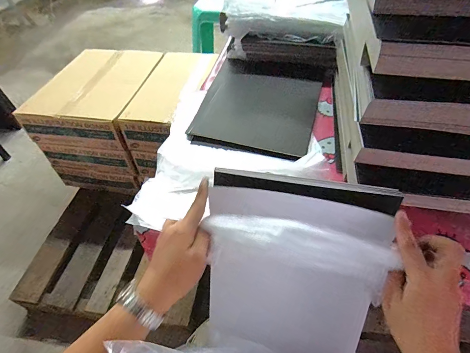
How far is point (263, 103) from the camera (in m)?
0.713
